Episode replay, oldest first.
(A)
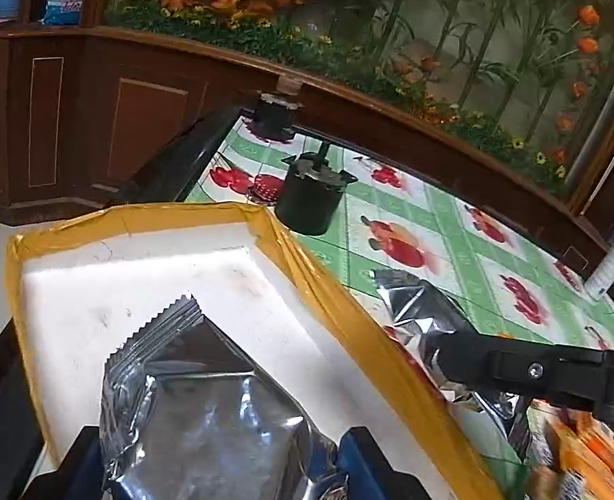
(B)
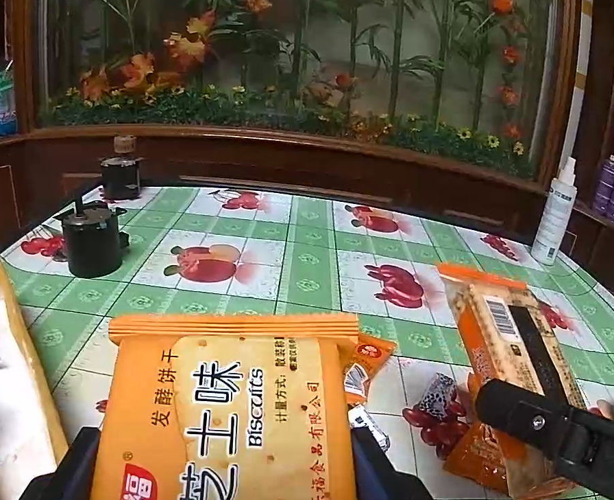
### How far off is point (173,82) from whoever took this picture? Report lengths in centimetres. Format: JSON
{"answer_cm": 122.2}

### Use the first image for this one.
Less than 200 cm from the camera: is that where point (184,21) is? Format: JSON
{"answer": true}

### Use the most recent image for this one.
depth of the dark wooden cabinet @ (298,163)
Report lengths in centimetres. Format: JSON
{"answer_cm": 128.9}

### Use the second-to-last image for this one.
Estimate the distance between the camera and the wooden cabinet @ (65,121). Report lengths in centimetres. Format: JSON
{"answer_cm": 121.8}

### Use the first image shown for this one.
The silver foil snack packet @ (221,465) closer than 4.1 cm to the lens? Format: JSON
{"answer": false}

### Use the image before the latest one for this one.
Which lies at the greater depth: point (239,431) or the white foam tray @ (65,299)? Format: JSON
{"answer": "white foam tray @ (65,299)"}

